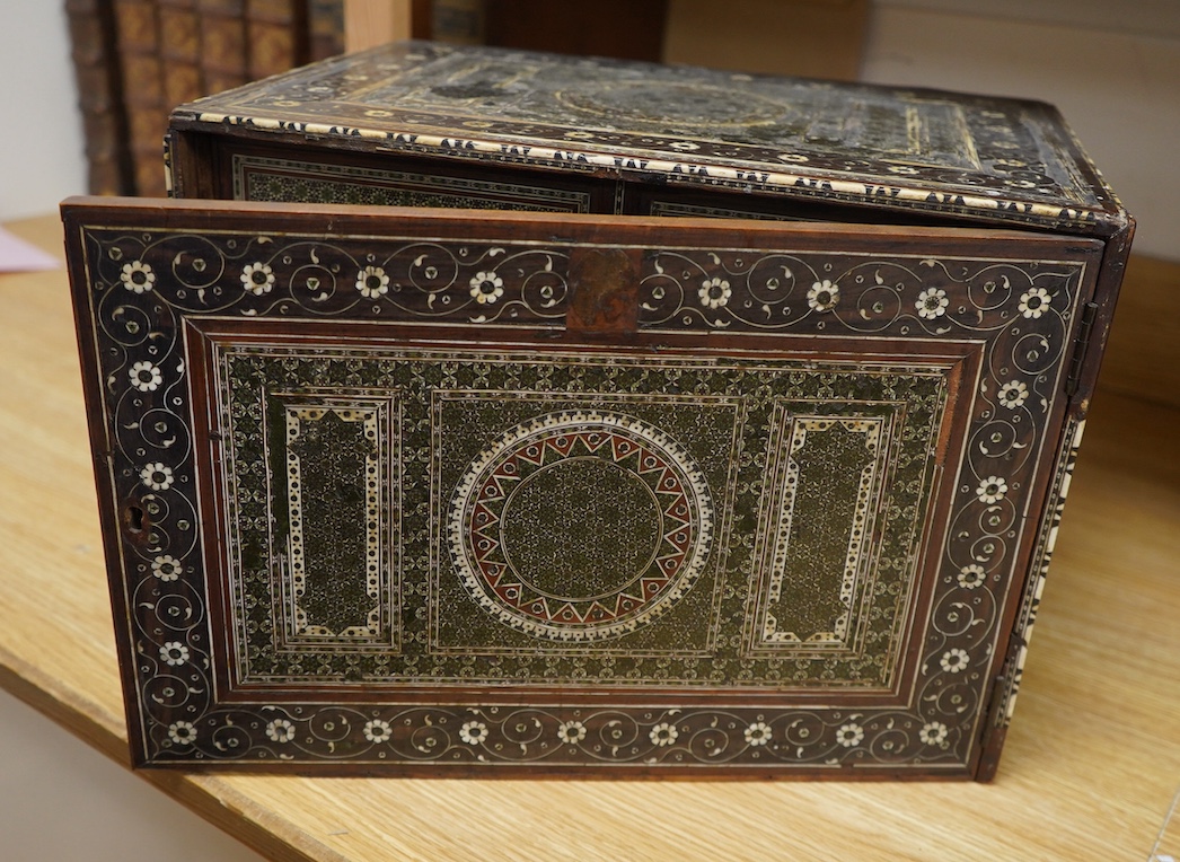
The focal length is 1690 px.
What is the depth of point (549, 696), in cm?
78.7
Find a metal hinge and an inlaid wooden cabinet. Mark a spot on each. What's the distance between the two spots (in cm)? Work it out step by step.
Metal hinge: at (1081, 348), depth: about 73.2 cm
Inlaid wooden cabinet: at (584, 414), depth: about 73.9 cm
Gap in the image plane: about 21.7 cm
Depth gap = 73.9 - 73.2 = 0.7 cm
Distance = sqrt(gap in the image plane^2 + depth gap^2) = sqrt(21.7^2 + 0.7^2) = 21.7 cm
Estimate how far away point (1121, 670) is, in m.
0.92
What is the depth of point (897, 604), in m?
0.78
